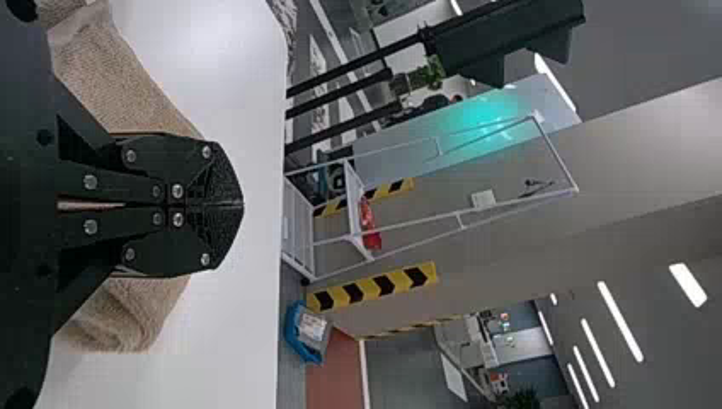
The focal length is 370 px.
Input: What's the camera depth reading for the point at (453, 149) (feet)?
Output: 7.8 ft
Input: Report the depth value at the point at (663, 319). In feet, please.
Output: 13.1 ft
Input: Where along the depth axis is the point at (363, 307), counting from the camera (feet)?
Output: 7.5 ft
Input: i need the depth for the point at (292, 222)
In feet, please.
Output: 7.3 ft
